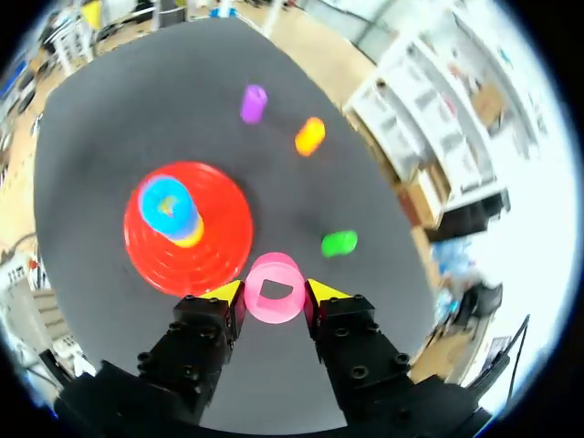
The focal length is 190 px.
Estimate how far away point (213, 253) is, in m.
0.21
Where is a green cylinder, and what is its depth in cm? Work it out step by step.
Location: (338, 243)
Edge pixels: (337, 232), (341, 255)
Apparent size = √((341 − 337)² + (255 − 232)²) = 23 px
Actual size ≈ 3.2 cm
Distance = focal length × actual size / apparent size = 190 × 3.2 / 23 = 26.4 cm
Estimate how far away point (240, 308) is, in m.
0.10
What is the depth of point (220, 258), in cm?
21.5
